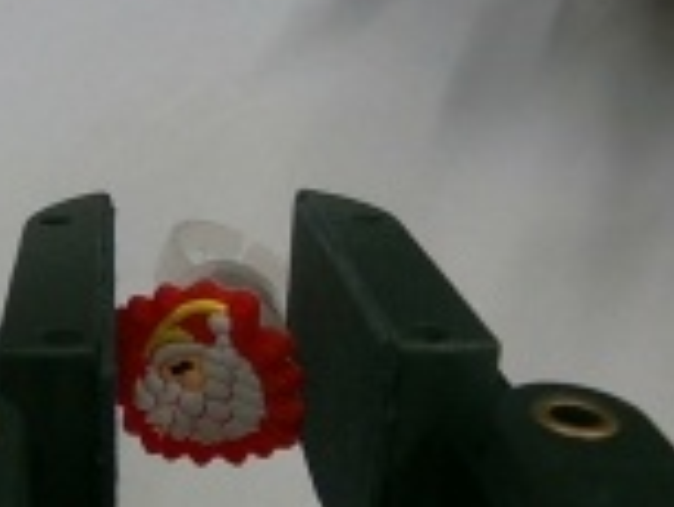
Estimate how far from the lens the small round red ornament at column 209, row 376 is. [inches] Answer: about 3.9 in
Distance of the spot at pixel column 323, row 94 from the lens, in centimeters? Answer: about 26.2 cm
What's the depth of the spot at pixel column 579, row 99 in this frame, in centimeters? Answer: about 28.2 cm
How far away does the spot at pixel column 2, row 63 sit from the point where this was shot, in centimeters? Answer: about 24.3 cm
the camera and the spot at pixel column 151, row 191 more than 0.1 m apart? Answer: yes
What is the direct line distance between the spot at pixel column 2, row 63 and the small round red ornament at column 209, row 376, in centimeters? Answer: about 17.5 cm
